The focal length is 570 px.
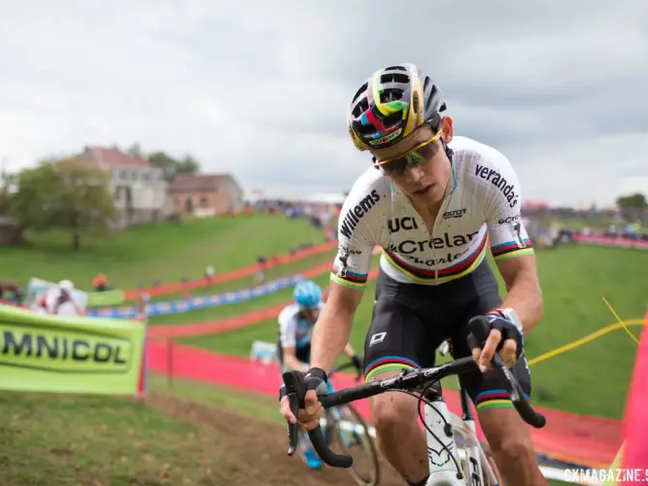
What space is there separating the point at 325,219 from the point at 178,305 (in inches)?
707

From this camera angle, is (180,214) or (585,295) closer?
(585,295)

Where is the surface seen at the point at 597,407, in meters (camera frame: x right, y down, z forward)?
(4.50, 2.71, 9.48)

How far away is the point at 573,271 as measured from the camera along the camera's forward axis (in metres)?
15.3

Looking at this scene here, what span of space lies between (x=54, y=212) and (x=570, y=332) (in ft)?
139

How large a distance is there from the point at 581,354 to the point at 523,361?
930cm

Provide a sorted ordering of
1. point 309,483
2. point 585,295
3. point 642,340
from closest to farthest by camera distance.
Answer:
point 642,340, point 309,483, point 585,295

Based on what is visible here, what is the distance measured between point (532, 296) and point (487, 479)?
1092 millimetres

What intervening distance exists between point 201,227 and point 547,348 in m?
47.3

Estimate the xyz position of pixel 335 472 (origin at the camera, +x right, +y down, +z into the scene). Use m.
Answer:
(0.14, 2.80, 6.94)

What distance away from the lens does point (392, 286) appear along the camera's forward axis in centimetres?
362

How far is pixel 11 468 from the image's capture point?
5410mm

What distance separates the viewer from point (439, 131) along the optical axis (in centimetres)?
276

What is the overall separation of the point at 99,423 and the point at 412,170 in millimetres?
6480

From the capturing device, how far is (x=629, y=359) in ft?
35.3

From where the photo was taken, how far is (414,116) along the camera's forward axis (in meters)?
2.64

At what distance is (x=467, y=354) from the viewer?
3539mm

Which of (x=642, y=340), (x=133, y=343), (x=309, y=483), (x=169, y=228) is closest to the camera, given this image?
(x=642, y=340)

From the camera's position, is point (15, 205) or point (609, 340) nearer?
point (609, 340)

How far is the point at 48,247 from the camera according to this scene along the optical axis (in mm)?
45390

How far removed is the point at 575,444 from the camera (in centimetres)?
705

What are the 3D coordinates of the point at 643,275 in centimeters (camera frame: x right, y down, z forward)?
(726, 74, 1313)

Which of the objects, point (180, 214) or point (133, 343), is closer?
point (133, 343)
